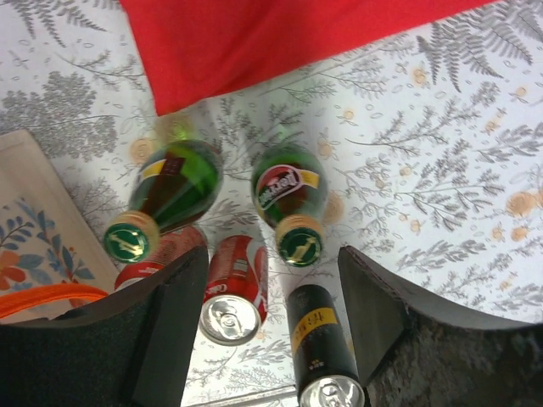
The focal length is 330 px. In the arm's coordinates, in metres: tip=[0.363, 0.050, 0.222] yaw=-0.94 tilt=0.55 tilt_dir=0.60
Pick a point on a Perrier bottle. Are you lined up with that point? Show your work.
Perrier bottle: pixel (289, 184)
Where the gripper would land: (272, 196)
Error right in the picture ≈ 0.012 m
Error up in the picture ≈ 0.006 m
Picture right, in the arm's axes = (cos(yaw), sin(yaw)) = (cos(-0.94), sin(-0.94)) = (0.590, -0.808)
Picture up, in the arm's axes = (-sin(yaw), cos(yaw)) = (0.808, 0.590)
Move = error right × picture right + error up × picture up = 0.012 × (0.590, -0.808) + 0.006 × (0.808, 0.590) = (0.012, -0.006) m
New position = tip + move = (0.363, 0.050) + (0.012, -0.006) = (0.375, 0.044) m
Distance to move = √(0.012² + (-0.006)²) = 0.013 m
Lined up (within 0.02 m)? 0.013 < 0.02, so yes
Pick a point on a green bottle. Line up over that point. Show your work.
Green bottle: pixel (180, 180)
Where the gripper would land: (272, 196)
Error right in the picture ≈ -0.067 m
Error up in the picture ≈ 0.009 m
Picture right, in the arm's axes = (cos(yaw), sin(yaw)) = (cos(-0.94), sin(-0.94)) = (0.590, -0.808)
Picture up, in the arm's axes = (-sin(yaw), cos(yaw)) = (0.808, 0.590)
Move = error right × picture right + error up × picture up = -0.067 × (0.590, -0.808) + 0.009 × (0.808, 0.590) = (-0.032, 0.059) m
New position = tip + move = (0.363, 0.050) + (-0.032, 0.059) = (0.331, 0.109) m
Distance to move = √((-0.032)² + 0.059²) = 0.067 m
Lined up before moving (within 0.02 m)? 0.067 ≥ 0.02, so no
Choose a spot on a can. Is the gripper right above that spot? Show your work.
Can: pixel (325, 366)
Where the gripper would land: (272, 196)
Error right in the picture ≈ 0.042 m
Error up in the picture ≈ -0.151 m
Picture right, in the arm's axes = (cos(yaw), sin(yaw)) = (cos(-0.94), sin(-0.94)) = (0.590, -0.808)
Picture up, in the arm's axes = (-sin(yaw), cos(yaw)) = (0.808, 0.590)
Move = error right × picture right + error up × picture up = 0.042 × (0.590, -0.808) + (-0.151) × (0.808, 0.590) = (-0.097, -0.123) m
New position = tip + move = (0.363, 0.050) + (-0.097, -0.123) = (0.266, -0.073) m
Distance to move = √((-0.097)² + (-0.123)²) = 0.157 m
Lined up (within 0.02 m)? 0.157 ≥ 0.02, so no
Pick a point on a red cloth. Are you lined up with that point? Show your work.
Red cloth: pixel (204, 48)
Where the gripper would land: (272, 196)
Error right in the picture ≈ -0.061 m
Error up in the picture ≈ 0.108 m
Picture right, in the arm's axes = (cos(yaw), sin(yaw)) = (cos(-0.94), sin(-0.94)) = (0.590, -0.808)
Picture up, in the arm's axes = (-sin(yaw), cos(yaw)) = (0.808, 0.590)
Move = error right × picture right + error up × picture up = -0.061 × (0.590, -0.808) + 0.108 × (0.808, 0.590) = (0.051, 0.113) m
New position = tip + move = (0.363, 0.050) + (0.051, 0.113) = (0.414, 0.163) m
Distance to move = √(0.051² + 0.113²) = 0.124 m
Lined up (within 0.02 m)? 0.124 ≥ 0.02, so no
